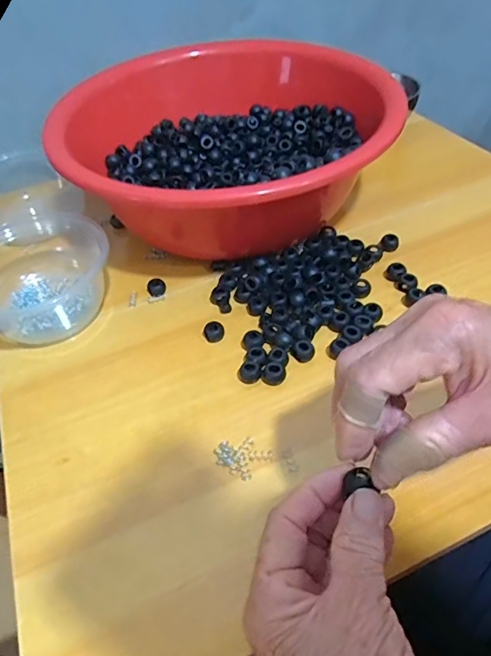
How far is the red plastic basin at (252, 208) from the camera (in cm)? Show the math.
Endpoints: (41, 137), (401, 134)
Real size: about 38.5 cm
Apparent size = sqrt((401 - 41)^2 + (137 - 134)^2) = 360 px
Focal length: about 480 px
Depth = focal length * real size / apparent size = 480 * 38.5 / 360 = 51.3 cm
